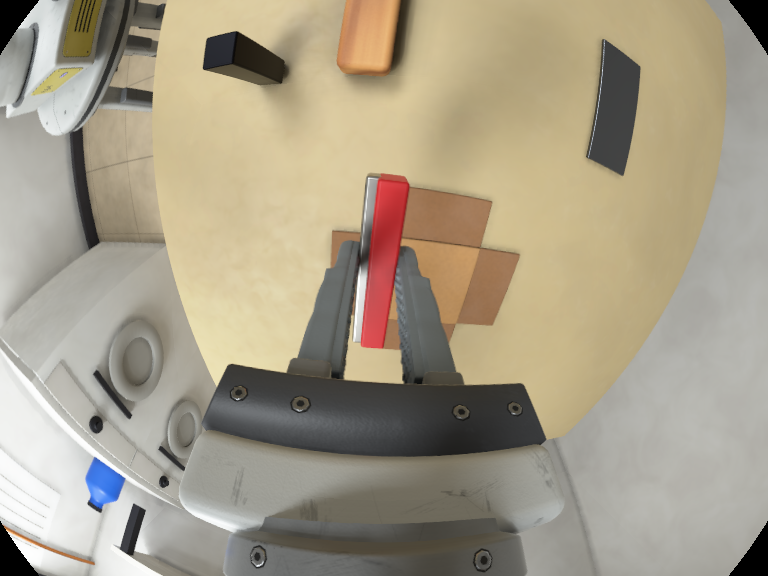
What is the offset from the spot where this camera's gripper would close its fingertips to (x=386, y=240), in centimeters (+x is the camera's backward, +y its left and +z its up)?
(2.8, -0.6, 0.4)

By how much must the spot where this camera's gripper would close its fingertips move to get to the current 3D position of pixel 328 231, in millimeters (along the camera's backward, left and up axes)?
(-140, 61, 46)

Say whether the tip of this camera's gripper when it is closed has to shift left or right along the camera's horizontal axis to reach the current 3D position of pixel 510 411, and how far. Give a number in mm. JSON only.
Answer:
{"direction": "right", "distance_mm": 36}

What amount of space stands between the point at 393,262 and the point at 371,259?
0.012m

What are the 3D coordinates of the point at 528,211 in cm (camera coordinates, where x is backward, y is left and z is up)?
(-29.3, -17.9, 9.4)

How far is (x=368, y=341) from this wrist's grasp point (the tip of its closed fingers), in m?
0.057

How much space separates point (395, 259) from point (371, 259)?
0.013 m

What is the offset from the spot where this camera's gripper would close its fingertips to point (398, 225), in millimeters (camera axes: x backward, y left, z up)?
(33, -12, 11)

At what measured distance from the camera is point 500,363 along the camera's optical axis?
43.7 cm

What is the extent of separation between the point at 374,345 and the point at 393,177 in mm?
107

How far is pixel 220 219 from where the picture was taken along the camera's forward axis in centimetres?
29.2

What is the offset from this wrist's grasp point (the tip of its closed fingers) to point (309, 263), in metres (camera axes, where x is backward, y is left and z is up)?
(-0.162, 0.089, 0.010)

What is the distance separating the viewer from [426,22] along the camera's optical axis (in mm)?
179

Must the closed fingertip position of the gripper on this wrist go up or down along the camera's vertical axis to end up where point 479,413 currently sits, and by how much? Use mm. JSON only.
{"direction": "down", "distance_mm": 50}

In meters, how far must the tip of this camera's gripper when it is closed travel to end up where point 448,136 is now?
0.178

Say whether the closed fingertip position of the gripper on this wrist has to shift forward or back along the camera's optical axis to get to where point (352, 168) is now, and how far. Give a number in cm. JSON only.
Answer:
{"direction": "forward", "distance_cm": 10.2}

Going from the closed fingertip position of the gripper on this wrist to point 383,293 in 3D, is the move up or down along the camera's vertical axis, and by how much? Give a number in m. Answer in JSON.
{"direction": "down", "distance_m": 0.023}

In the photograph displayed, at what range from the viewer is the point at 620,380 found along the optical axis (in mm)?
1373

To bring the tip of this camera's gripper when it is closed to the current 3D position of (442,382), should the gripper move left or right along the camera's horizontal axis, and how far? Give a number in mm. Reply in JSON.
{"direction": "right", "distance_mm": 22}

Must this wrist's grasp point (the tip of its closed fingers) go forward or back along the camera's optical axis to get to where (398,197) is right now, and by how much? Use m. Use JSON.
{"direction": "back", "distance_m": 0.041}
